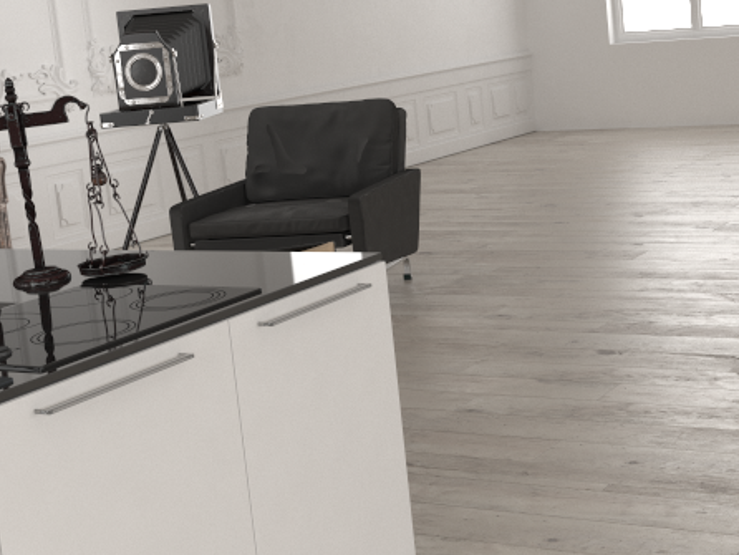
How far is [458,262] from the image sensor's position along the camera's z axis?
805 cm

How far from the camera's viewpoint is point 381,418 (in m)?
3.48

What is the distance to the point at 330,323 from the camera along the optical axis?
3302 millimetres

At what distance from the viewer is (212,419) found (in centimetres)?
298

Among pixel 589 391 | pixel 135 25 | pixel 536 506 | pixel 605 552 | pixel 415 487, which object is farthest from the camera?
pixel 135 25

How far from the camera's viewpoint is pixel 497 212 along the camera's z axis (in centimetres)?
965

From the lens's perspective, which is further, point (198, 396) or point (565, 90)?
point (565, 90)

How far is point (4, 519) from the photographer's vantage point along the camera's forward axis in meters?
2.55

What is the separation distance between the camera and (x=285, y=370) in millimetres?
3173

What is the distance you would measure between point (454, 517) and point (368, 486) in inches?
32.8

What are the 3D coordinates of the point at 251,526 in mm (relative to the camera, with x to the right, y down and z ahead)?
(-238, 509, 3088)

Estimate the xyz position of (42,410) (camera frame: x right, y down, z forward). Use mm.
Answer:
(-551, 223, 2589)

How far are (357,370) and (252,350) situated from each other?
38 centimetres

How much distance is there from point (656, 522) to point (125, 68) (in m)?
4.49

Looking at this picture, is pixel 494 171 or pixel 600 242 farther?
pixel 494 171

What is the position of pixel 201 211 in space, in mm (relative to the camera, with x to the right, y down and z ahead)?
(-807, -325, 7241)

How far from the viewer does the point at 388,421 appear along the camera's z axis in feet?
11.5

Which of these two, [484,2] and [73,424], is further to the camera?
[484,2]

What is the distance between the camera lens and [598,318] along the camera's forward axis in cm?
638

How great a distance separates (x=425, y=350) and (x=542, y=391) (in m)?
0.92

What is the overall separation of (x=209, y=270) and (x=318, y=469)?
548mm

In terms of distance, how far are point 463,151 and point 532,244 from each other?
5186mm

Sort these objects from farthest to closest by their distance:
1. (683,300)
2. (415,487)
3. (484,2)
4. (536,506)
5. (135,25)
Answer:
(484,2), (135,25), (683,300), (415,487), (536,506)
